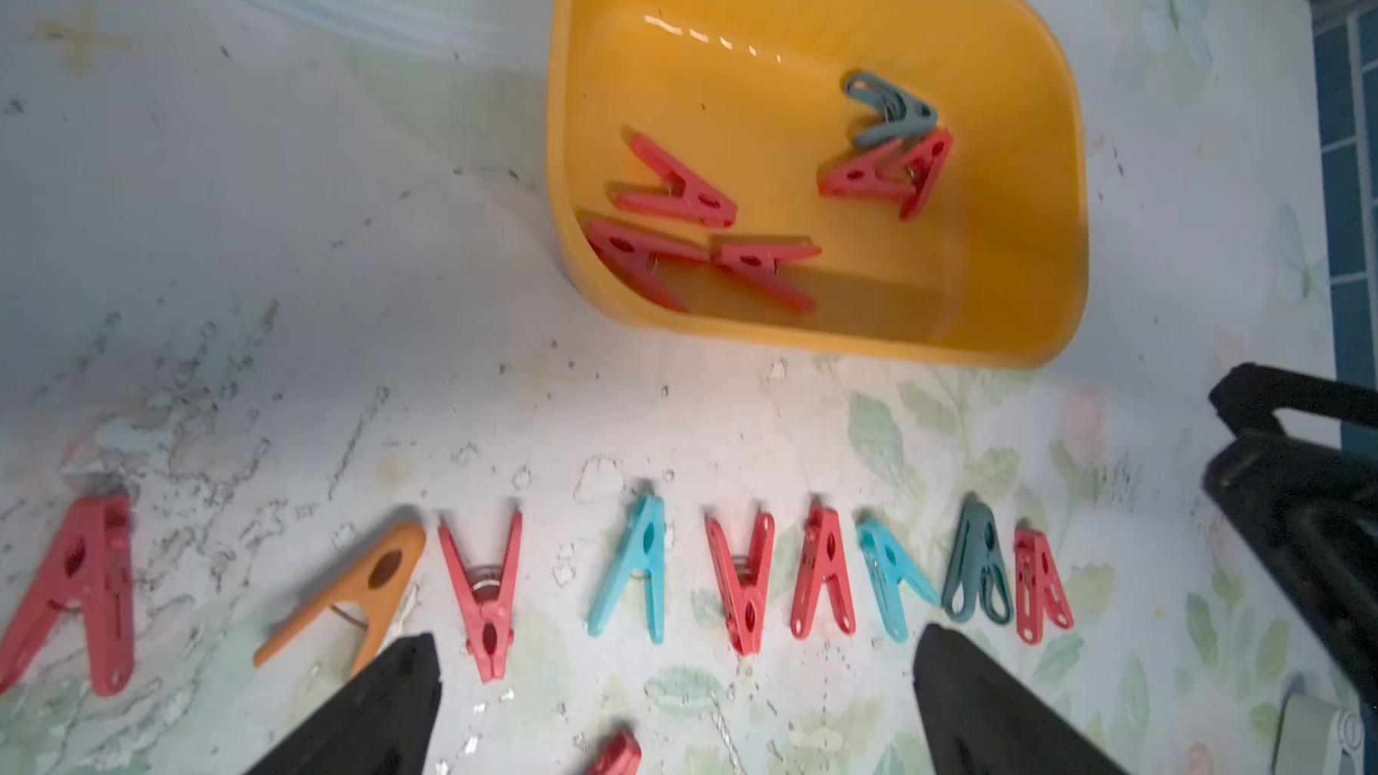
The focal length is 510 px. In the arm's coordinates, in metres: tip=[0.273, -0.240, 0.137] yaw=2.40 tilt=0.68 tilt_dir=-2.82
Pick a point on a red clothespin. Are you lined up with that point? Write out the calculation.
Red clothespin: at (84, 573)
Going straight down, the gripper lands at: (565, 511)
Gap right in the image ≈ -0.144 m
Gap up in the image ≈ -0.006 m
Image right, in the arm's axes = (cos(yaw), sin(yaw)) = (cos(2.40), sin(2.40)) = (-0.737, 0.675)
Image up, in the arm's axes = (-sin(yaw), cos(yaw)) = (-0.675, -0.737)
Move = gap right · image right + gap up · image up = -0.144 · (-0.737, 0.675) + (-0.006) · (-0.675, -0.737) = (0.110, -0.093) m
Target = tip + move = (0.273, -0.240) + (0.110, -0.093) = (0.383, -0.333) m
Length of the move = √(0.110² + (-0.093)²) = 0.144 m
Lined up (within 0.02 m)? 0.144 ≥ 0.02, so no
